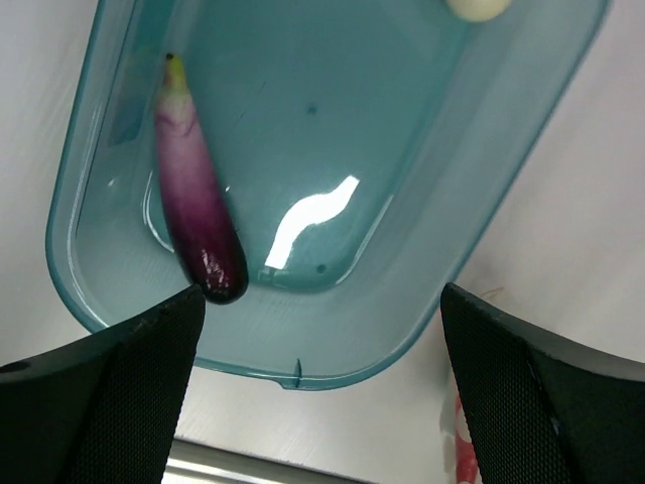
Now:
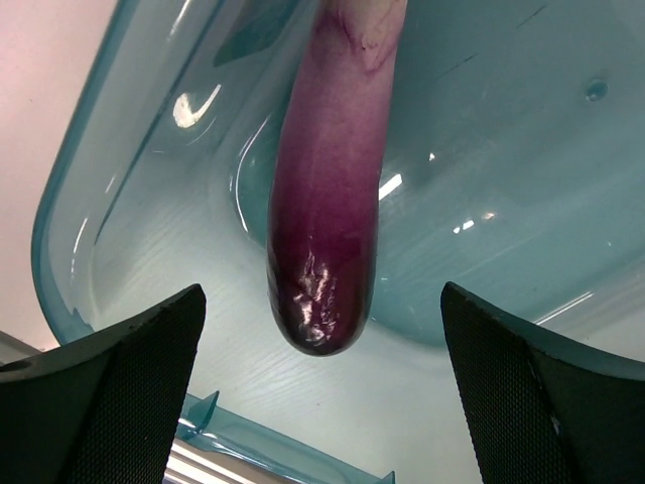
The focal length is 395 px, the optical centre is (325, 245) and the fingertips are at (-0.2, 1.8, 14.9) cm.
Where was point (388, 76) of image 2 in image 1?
[197, 133]
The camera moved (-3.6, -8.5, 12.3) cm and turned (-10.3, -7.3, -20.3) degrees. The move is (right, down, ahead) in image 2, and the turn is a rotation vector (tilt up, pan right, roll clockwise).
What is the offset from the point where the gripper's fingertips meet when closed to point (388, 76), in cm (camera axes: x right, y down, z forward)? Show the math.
Match in image 1: (197, 133)
Lens distortion: small
Without the rotation = (197, 133) rotated by (10.3, 7.3, 20.3) degrees = (303, 25)
Parallax in x = 303 − 388 = -85 px
Pixels from centre = 303 − 325 = -22 px
Depth = (focal length × move right − pixels from centre × move ahead) / parallax = (395 × (-3.6) − (-22) × 12.3) / (-85) = (-1422 − (-270.6)) / (-85) = -1151.4 / (-85) = 13.5 cm
Right of the camera = (x − centre x) × depth / focal length = (388 − 325) × 13.5 / 395 = 2.2 cm
Down from the camera = (y − centre y) × depth / focal length = (76 − 245) × 13.5 / 395 = -5.8 cm
Offset = (right, down, depth) − fingertips = (2.2, -5.8, 13.5) − (-0.2, 1.8, 14.9) = (2.4, -7.6, -1.4) cm
Between the fingers? no
